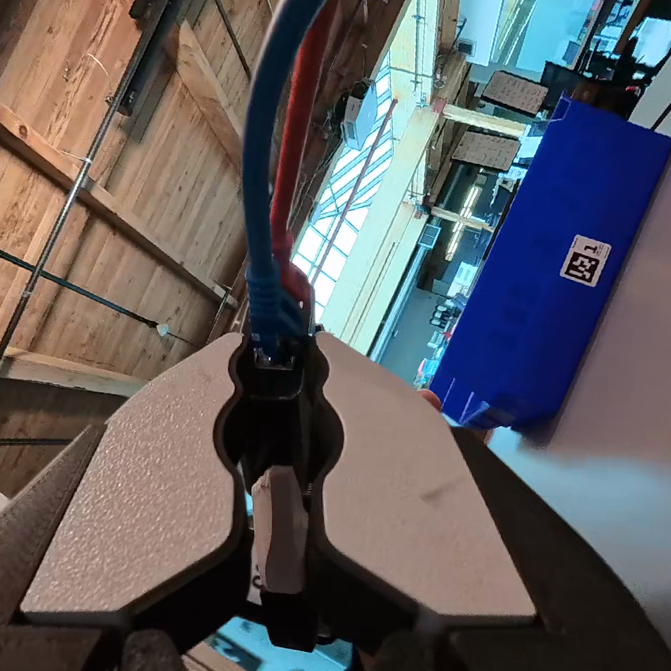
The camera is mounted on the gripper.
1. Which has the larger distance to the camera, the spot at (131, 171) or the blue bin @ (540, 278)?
the spot at (131, 171)
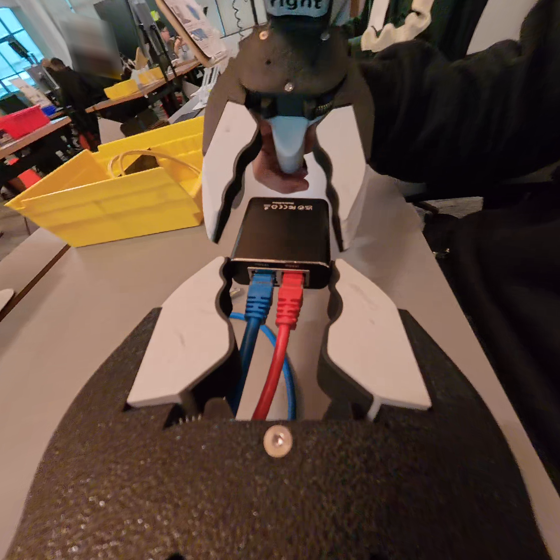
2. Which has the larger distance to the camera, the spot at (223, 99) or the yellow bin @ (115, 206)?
the yellow bin @ (115, 206)
